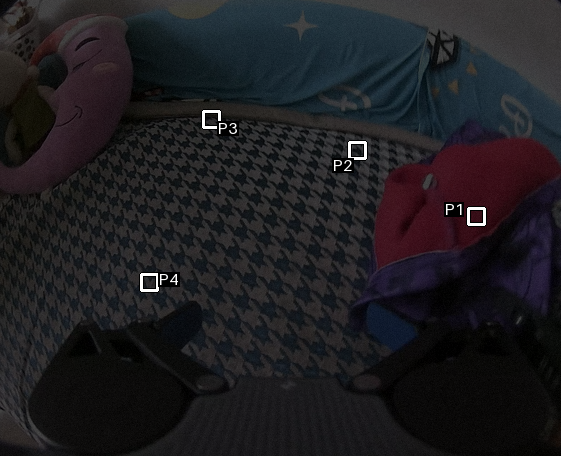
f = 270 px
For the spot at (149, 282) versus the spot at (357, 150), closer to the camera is the spot at (149, 282).
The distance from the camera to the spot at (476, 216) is 12.0 centimeters.
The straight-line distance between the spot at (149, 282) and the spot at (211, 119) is 25.3 centimeters.
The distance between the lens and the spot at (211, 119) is 36.8 centimeters.
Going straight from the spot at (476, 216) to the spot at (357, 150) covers 23.0 centimeters.
